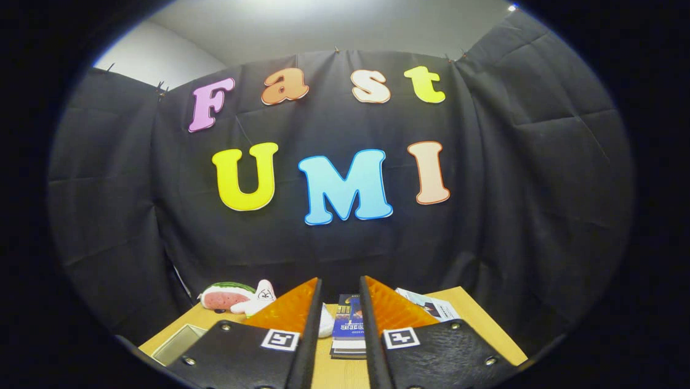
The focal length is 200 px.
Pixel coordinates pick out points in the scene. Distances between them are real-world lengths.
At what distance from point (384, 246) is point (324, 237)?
0.259 meters

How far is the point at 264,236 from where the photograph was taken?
0.828 m

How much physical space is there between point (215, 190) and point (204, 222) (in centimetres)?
19.5

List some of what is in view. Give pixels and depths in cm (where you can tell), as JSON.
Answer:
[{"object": "worktop", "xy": [469, 315], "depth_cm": 46.5}, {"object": "book", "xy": [348, 331], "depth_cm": 41.8}, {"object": "box", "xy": [176, 343]}, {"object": "watermelon plush", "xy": [236, 296], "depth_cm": 59.2}]

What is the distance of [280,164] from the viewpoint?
0.843 m

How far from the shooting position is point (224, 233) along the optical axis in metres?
0.823

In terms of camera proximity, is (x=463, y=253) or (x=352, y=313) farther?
(x=463, y=253)

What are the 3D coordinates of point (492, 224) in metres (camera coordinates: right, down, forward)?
(0.722, 0.159, 0.791)

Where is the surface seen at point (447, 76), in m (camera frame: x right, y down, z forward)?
(0.568, -0.746, 0.824)

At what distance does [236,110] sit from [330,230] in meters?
0.832

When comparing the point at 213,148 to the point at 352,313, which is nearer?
the point at 352,313

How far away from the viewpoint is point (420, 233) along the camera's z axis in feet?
2.750

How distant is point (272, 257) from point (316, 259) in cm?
20.3

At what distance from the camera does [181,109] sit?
83.8cm

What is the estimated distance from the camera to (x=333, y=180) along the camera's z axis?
2.724 feet

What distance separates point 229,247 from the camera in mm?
818

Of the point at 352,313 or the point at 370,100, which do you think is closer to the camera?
the point at 352,313

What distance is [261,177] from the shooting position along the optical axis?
0.842 meters
